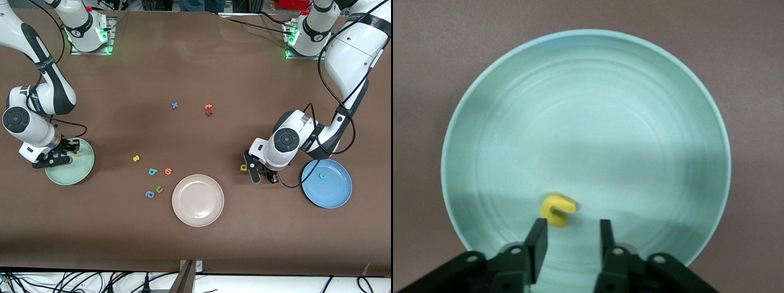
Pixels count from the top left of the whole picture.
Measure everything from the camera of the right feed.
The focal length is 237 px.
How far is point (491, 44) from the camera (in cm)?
16.7
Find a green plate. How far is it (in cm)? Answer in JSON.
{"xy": [637, 110], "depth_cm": 17.5}
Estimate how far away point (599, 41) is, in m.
0.15
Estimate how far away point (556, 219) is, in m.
0.18
